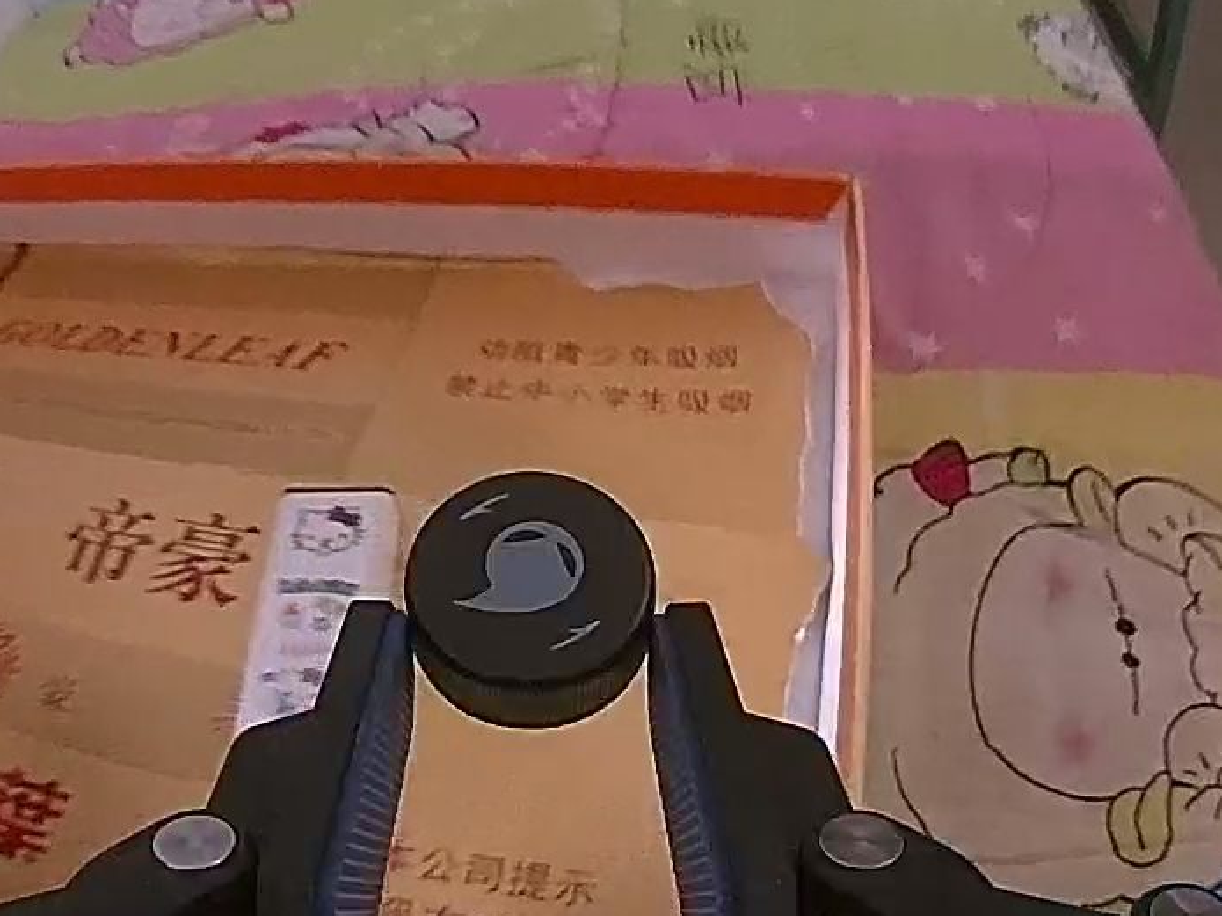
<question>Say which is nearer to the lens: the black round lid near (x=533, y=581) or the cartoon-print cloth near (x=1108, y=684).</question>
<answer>the black round lid</answer>
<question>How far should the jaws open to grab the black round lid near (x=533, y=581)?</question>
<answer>2.8 centimeters</answer>
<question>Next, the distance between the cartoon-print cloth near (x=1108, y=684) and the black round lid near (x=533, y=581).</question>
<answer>13.8 centimeters</answer>
